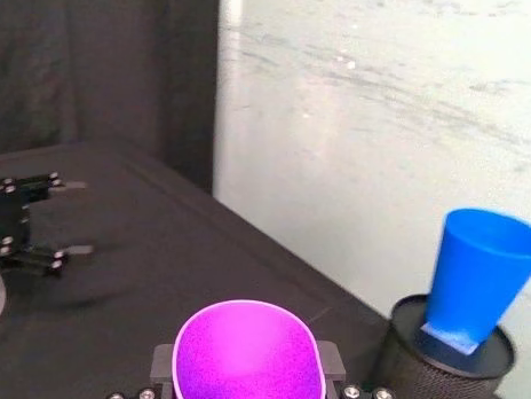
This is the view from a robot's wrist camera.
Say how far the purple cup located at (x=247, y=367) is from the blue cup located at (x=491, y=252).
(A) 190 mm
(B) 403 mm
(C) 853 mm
A
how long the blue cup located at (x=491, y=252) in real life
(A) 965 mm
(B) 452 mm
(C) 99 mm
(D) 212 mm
C
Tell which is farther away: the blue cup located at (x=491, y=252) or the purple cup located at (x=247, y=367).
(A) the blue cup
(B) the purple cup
A
